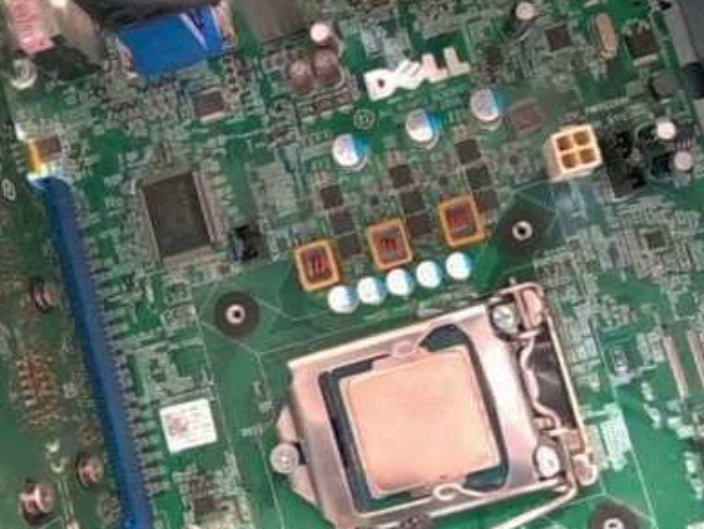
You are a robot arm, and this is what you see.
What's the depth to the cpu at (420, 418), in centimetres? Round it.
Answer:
17 cm
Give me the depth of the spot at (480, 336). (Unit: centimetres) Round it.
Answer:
18 cm
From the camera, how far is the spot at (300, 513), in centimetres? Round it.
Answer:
18 cm
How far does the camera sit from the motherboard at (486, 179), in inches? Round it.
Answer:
7 in
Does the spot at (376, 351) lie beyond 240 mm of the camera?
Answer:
no
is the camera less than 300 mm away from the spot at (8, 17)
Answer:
yes
